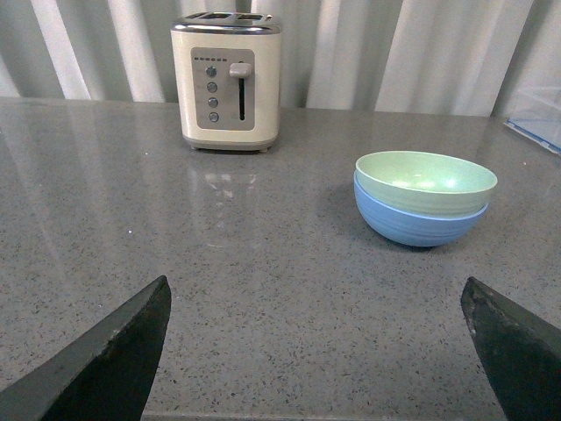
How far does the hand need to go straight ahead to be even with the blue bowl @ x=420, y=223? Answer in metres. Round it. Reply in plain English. 0.19 metres ahead.
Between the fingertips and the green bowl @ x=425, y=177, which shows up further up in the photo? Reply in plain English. In the photo, the green bowl @ x=425, y=177 appears further up.
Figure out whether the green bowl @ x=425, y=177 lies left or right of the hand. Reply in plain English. Easy: right.
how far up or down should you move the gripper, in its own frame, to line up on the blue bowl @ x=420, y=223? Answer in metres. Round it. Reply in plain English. In gripper coordinates, the vertical correction needed to align with the blue bowl @ x=420, y=223 is 0.09 metres down.
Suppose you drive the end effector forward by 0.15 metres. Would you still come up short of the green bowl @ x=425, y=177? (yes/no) Yes.
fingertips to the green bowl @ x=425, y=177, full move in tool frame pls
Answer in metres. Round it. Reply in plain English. You'd move 0.16 metres right, 0.10 metres down and 0.30 metres forward.
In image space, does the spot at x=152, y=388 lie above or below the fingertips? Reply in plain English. The spot at x=152, y=388 appears below the fingertips in the frame.
